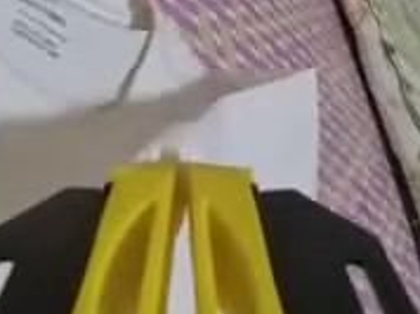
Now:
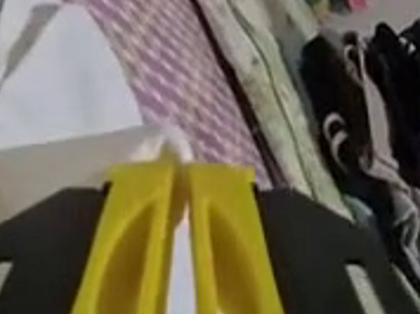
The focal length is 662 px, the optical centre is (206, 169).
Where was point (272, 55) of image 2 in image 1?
out of view
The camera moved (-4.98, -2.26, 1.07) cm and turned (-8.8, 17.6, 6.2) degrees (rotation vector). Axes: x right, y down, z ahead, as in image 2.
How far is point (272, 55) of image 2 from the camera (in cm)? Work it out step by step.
Same point in image 1: out of view, so can't triangulate
Depth by eye ≈ 81.2 cm
